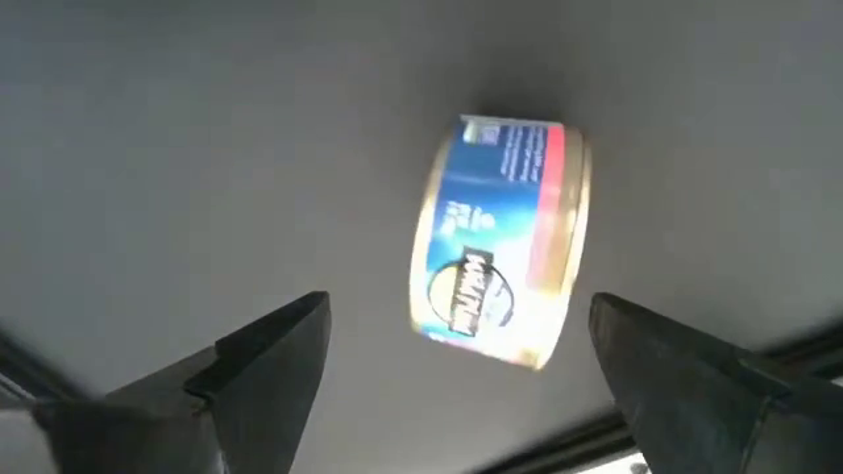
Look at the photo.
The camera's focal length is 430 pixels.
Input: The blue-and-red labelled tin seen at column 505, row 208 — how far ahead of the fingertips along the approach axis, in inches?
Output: approximately 0.6 in
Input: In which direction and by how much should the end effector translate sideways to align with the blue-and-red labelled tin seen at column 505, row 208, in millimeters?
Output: 12 mm right
